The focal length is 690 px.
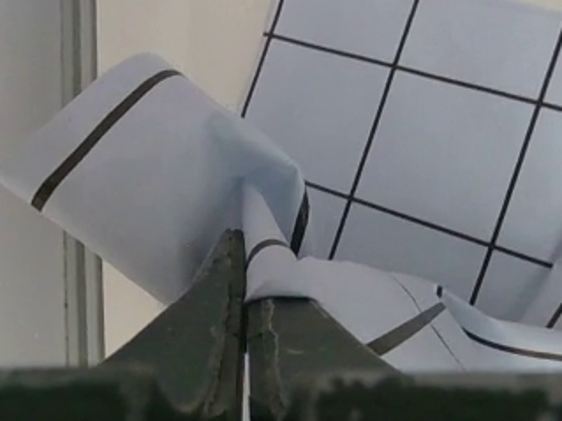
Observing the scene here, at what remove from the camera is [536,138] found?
373 millimetres

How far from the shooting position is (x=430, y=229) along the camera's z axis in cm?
39.1

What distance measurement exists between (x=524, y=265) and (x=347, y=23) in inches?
6.83

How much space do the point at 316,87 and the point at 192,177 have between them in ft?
0.875

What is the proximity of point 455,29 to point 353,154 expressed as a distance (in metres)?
0.093

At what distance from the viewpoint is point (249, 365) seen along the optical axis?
0.268 ft

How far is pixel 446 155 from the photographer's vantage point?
39.0 cm

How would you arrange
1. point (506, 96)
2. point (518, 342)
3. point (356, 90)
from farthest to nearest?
point (356, 90) > point (506, 96) > point (518, 342)

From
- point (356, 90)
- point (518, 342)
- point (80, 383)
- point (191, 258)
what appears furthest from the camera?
point (356, 90)

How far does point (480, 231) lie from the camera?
1.252 ft

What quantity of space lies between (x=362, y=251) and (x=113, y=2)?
0.250 meters

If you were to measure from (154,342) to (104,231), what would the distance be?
7.9 centimetres

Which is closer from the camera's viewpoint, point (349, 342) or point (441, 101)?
point (349, 342)

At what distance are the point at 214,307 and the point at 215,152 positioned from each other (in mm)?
74

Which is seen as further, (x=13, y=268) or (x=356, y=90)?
(x=13, y=268)

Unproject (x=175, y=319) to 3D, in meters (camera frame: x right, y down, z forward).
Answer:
(-0.015, 0.015, 0.096)

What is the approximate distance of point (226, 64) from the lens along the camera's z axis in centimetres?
44.2

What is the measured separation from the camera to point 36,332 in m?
0.500

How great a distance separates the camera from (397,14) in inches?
15.90

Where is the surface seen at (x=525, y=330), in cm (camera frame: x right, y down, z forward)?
(11.7, 5.7, 33.5)

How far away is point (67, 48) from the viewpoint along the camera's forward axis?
53.4 cm

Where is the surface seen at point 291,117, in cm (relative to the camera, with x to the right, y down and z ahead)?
(0.6, -5.8, 42.5)
